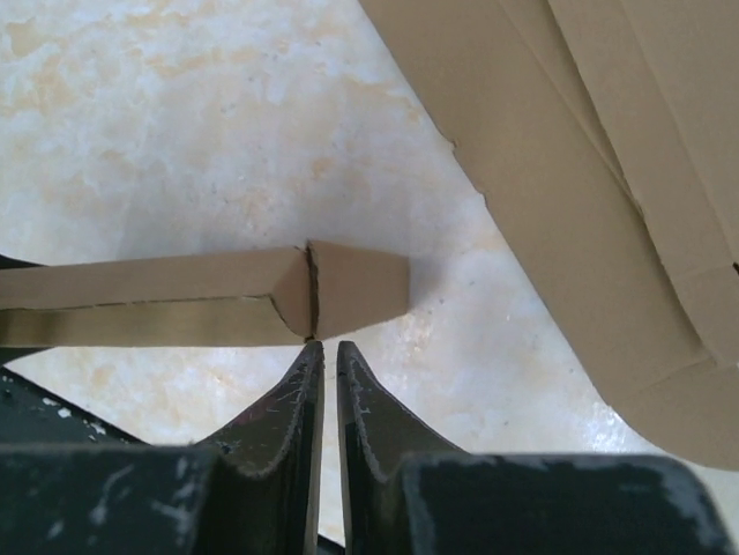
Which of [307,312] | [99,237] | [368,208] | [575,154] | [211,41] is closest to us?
[307,312]

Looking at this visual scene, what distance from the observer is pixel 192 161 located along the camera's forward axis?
31.6 centimetres

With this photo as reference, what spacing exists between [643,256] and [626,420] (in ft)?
0.263

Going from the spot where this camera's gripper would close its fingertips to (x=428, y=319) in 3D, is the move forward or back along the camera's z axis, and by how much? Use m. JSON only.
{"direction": "forward", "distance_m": 0.128}

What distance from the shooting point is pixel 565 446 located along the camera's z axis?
25.8 centimetres

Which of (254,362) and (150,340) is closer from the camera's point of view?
(150,340)

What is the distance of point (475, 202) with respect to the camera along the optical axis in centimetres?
26.9

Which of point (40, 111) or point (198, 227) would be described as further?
point (40, 111)

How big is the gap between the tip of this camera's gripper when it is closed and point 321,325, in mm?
13

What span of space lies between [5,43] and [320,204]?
0.945ft

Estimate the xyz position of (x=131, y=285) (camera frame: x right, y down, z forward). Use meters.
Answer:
(-0.076, 0.002, 0.155)

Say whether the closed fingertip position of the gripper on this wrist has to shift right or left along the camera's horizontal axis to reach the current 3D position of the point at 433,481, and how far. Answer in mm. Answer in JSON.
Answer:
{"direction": "right", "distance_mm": 16}

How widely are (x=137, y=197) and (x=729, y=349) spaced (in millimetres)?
340

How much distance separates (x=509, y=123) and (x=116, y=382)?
300mm

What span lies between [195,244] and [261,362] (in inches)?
3.43

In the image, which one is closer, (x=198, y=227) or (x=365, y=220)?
(x=365, y=220)

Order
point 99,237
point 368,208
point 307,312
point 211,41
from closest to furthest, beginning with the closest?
1. point 307,312
2. point 368,208
3. point 211,41
4. point 99,237

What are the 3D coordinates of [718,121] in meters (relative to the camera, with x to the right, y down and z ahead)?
(0.156, -0.070, 0.230)

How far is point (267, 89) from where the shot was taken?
0.986 feet

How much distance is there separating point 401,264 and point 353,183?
5.6cm

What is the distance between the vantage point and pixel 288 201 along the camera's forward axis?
298mm

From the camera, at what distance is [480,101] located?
26.4cm

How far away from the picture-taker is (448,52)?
10.56 inches

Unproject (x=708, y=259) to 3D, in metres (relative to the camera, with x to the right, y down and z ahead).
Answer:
(0.151, -0.008, 0.229)

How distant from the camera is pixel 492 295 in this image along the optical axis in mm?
267

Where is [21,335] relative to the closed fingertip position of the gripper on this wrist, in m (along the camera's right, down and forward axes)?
(-0.117, 0.000, 0.028)

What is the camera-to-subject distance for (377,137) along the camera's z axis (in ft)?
0.927
